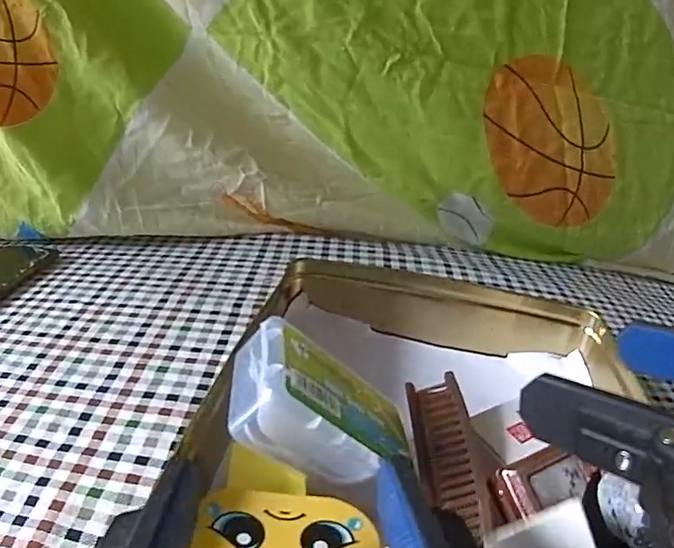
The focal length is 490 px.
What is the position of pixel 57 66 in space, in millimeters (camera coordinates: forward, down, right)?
(354, -195, -238)

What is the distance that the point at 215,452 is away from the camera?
16.0 cm

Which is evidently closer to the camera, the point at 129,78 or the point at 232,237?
the point at 129,78

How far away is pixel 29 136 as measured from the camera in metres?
0.365

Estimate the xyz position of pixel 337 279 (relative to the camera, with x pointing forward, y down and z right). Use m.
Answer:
(0.291, 0.003, 0.000)

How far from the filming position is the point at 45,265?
14.97 inches

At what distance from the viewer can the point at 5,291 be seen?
0.326m

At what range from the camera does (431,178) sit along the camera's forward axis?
0.437 m

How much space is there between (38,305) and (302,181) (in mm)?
251

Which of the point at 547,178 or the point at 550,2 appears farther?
the point at 547,178

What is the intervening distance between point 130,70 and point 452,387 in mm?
362

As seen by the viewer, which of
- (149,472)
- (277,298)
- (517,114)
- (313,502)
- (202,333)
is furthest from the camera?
(517,114)

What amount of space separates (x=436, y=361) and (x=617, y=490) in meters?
0.159

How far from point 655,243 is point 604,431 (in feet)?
1.557

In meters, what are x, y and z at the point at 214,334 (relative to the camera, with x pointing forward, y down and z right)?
(0.306, 0.038, -0.079)

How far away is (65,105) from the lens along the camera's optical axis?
1.222 feet

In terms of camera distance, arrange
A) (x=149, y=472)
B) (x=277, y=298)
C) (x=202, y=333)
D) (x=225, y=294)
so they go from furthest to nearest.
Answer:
(x=225, y=294) > (x=202, y=333) > (x=277, y=298) > (x=149, y=472)

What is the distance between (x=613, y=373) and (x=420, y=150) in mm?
255

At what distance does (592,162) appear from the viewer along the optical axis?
0.421 m

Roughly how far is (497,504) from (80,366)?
0.237 meters

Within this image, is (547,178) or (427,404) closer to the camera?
(427,404)

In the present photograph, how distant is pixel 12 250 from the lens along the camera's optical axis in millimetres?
391

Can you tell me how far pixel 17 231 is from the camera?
41.2cm
